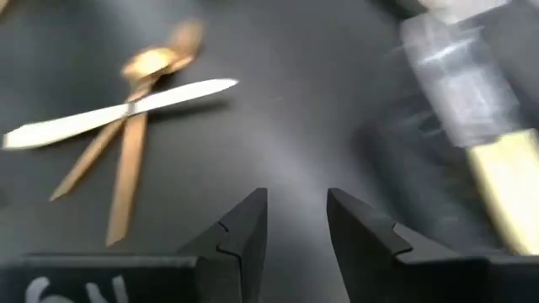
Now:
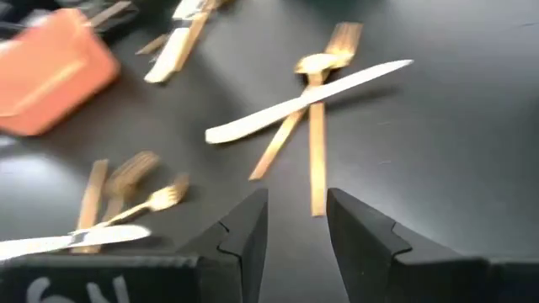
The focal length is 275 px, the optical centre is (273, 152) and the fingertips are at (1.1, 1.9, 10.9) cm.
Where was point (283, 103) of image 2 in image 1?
[102, 109]
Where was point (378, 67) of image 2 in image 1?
[207, 84]
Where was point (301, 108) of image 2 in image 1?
[121, 117]
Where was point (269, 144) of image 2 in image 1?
[79, 156]
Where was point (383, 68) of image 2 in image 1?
[211, 87]
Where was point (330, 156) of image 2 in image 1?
[145, 177]
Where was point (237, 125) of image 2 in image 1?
[46, 129]
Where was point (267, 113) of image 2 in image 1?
[82, 118]
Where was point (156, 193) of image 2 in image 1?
out of view
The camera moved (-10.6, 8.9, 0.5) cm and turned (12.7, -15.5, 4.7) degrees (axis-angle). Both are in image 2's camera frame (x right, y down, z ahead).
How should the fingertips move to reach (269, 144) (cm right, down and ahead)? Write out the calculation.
In image 1: (79, 156)
Lens distortion: small
With the camera's turn undone = (79, 156) rotated by (-12.7, 15.5, -4.7) degrees = (174, 225)
Shift in x = 174 - 269 = -95 px
Pixels from centre = 174 - 273 = -99 px
Depth = (focal length * move right - pixels from centre * move ahead) / shift = (275 * (-10.6) - (-99) * 0.5) / (-95) = (-2915 - (-49.5)) / (-95) = -2865.5 / (-95) = 30.2 cm
Right of the camera = (x - centre x) * depth / focal length = (269 - 273) * 30.2 / 275 = -0.4 cm
Down from the camera = (y - centre y) * depth / focal length = (144 - 152) * 30.2 / 275 = -0.9 cm
Offset = (right, down, depth) - fingertips = (-0.4, -0.9, 30.2) - (1.1, 1.9, 10.9) = (-1.5, -2.8, 19.3) cm
Between the fingers? no
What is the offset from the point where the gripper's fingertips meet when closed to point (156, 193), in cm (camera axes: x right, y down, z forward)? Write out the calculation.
In image 1: out of view, so can't triangulate
Depth: about 30.9 cm
Right of the camera: about -13.3 cm
Down from the camera: about 4.6 cm
Offset = (right, down, depth) - fingertips = (-13.3, 4.6, 30.9) - (1.1, 1.9, 10.9) = (-14.4, 2.7, 20.0) cm
Between the fingers? no
